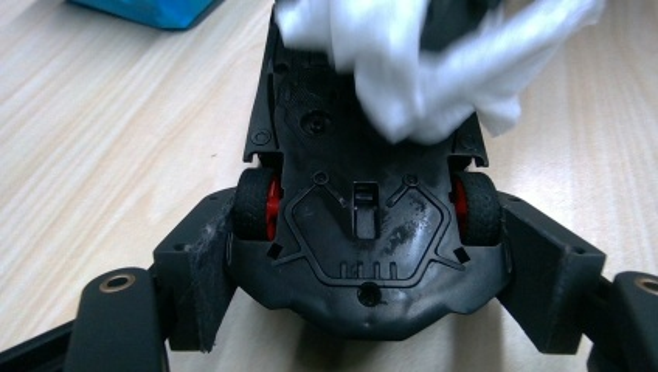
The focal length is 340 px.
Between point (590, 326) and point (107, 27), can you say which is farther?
point (107, 27)

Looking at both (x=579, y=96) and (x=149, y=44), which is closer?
(x=579, y=96)

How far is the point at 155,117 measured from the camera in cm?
15.6

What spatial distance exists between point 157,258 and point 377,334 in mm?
43

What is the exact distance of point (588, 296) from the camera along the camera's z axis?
0.201 ft

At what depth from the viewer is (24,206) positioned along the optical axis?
0.450ft

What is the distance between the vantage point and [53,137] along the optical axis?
0.16 meters

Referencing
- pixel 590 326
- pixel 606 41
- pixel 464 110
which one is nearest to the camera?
pixel 590 326

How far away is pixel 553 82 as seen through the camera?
0.14 metres

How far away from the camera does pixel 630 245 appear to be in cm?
10.4

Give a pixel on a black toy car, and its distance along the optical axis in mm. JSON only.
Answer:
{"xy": [365, 233], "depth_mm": 75}

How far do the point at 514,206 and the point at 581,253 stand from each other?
0.02 m

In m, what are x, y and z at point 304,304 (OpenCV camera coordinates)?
(-0.005, 0.024, 0.068)

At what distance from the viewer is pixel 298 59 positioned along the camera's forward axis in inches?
3.69

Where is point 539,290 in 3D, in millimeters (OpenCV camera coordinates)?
(42, 21, 67)

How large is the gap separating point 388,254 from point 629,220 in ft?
0.30

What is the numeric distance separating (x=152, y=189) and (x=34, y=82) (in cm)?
11.3

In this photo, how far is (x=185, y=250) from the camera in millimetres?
61
